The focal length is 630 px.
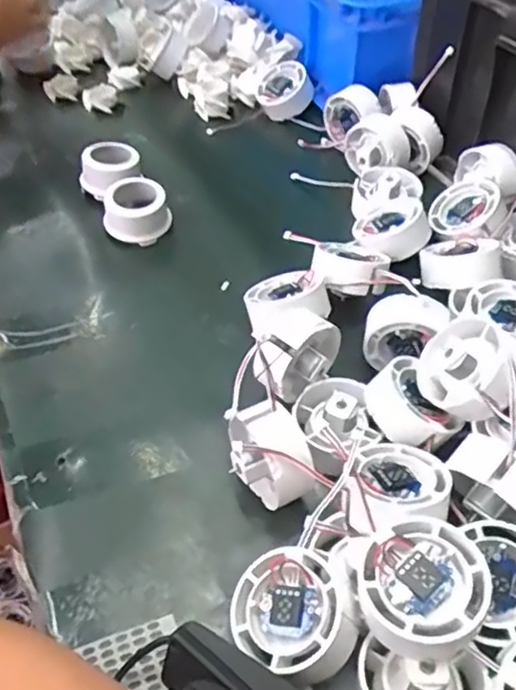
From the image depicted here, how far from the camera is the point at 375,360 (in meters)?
0.406

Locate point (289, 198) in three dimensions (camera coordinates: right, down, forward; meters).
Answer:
(0.028, -0.128, 0.556)

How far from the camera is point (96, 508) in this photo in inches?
13.79

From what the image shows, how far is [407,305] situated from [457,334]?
1.59 inches

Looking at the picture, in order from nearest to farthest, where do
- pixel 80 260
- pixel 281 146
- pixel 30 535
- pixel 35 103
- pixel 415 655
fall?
1. pixel 415 655
2. pixel 30 535
3. pixel 80 260
4. pixel 281 146
5. pixel 35 103

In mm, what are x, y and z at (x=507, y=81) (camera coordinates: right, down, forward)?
(190, -200, 486)

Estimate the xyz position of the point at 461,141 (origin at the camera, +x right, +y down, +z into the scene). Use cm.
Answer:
(17.5, -17.5, 54.7)

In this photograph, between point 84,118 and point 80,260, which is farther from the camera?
point 84,118

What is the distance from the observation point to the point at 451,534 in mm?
278

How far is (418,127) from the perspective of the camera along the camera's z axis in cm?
53.1

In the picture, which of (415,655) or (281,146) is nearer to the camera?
(415,655)

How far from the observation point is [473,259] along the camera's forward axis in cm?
44.0

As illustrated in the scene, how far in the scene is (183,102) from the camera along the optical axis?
2.290 ft

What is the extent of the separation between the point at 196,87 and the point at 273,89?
0.095m

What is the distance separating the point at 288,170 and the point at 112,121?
0.211m

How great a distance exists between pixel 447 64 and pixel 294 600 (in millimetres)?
445

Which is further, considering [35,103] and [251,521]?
[35,103]

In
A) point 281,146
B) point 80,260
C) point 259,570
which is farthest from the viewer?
point 281,146

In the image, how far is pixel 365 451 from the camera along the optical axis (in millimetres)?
342

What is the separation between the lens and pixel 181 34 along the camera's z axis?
706 mm

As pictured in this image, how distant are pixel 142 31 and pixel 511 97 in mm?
424

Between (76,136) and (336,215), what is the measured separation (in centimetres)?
29.2

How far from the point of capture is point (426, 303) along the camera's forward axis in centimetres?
38.3
